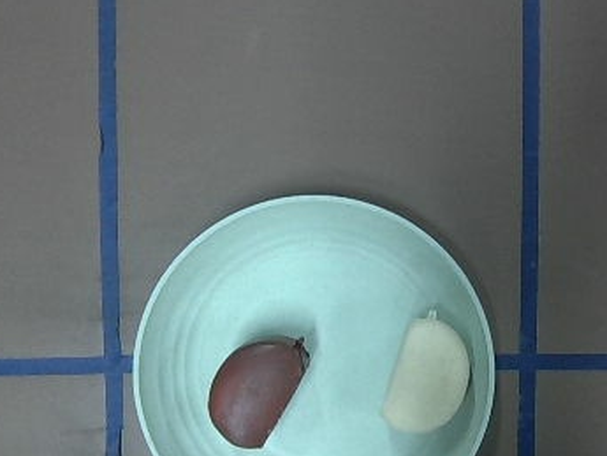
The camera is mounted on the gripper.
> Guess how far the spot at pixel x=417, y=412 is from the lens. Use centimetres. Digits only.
43.0
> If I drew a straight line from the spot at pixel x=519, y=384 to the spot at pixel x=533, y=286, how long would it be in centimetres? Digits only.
5.9
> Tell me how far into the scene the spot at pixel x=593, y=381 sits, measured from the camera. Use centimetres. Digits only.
46.1
